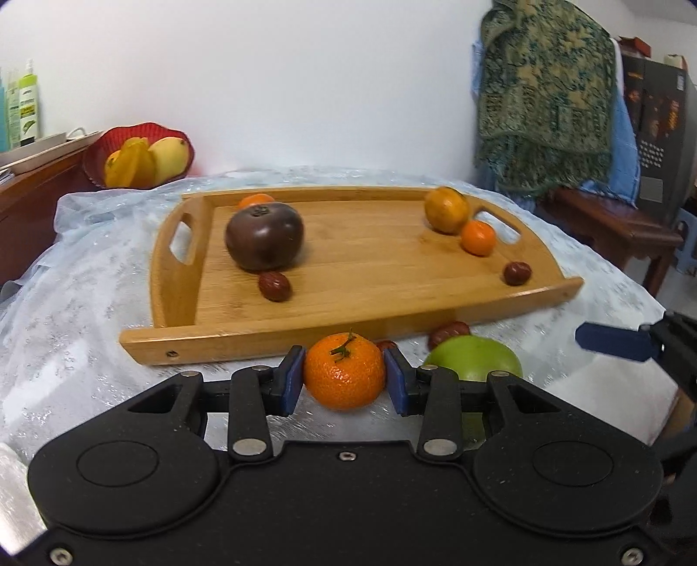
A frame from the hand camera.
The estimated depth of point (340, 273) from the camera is 263 millimetres.
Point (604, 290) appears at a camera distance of 306 millimetres.
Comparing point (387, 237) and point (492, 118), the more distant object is point (492, 118).
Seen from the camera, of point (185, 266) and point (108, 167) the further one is point (108, 167).
